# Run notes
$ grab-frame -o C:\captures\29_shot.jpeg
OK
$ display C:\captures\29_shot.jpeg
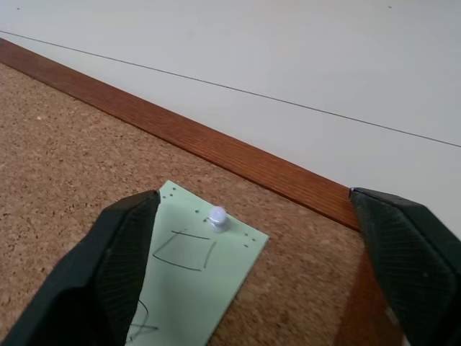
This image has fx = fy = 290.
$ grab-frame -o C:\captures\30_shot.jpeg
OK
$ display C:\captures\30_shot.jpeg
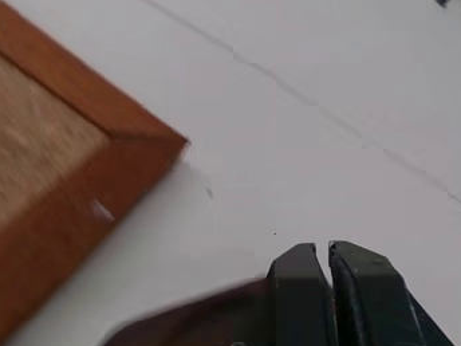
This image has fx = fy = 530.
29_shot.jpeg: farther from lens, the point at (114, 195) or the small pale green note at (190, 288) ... The point at (114, 195).
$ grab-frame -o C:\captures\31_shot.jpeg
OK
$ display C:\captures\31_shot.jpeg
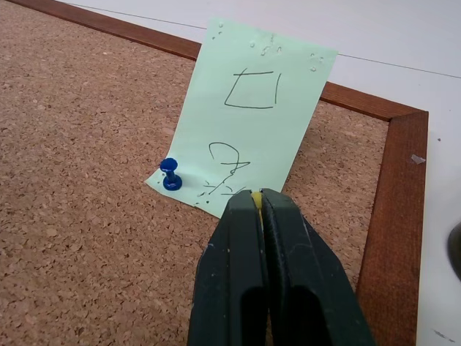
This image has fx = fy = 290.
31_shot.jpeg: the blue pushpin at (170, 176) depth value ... 4 in.
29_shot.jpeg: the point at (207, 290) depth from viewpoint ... 4 in.
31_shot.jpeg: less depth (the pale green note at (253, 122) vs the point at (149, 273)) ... The point at (149, 273).
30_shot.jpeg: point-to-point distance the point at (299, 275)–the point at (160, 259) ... 3 in.
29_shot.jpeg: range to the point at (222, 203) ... 5 in.
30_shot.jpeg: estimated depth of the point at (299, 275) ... 3 in.
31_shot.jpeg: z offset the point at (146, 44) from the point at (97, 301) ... 4 in.
